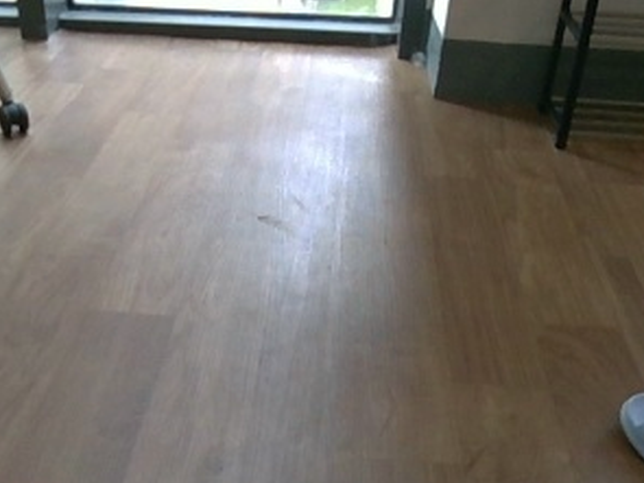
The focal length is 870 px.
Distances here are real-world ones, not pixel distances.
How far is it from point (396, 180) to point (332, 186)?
0.333ft

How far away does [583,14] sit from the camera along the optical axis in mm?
1515

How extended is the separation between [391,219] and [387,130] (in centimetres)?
33.8

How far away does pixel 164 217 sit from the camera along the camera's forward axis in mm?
1210

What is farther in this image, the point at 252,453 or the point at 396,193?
the point at 396,193

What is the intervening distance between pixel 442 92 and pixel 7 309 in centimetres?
97.4

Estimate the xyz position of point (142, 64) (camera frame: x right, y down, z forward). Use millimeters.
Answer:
(-369, -362, 1801)

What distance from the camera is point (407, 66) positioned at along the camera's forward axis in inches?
72.25

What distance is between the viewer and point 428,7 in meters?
1.82

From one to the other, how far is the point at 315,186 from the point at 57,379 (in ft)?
1.83

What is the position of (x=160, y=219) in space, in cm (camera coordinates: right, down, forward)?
(-22.4, -3.0, 120.3)

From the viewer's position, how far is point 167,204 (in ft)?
4.08

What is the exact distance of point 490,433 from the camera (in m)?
0.84

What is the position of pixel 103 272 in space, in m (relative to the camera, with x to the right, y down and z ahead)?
(-0.272, 0.038, 1.069)

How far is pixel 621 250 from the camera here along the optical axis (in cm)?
118.0

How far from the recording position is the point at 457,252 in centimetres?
115.5

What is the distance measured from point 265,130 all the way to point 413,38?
0.53 m

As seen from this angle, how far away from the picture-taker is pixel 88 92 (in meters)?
1.63

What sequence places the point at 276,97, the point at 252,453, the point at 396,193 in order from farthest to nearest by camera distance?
the point at 276,97, the point at 396,193, the point at 252,453

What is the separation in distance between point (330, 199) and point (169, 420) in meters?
0.53

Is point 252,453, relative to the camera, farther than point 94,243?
No

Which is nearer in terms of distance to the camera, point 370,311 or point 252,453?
point 252,453

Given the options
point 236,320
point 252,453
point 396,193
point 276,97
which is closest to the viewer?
point 252,453
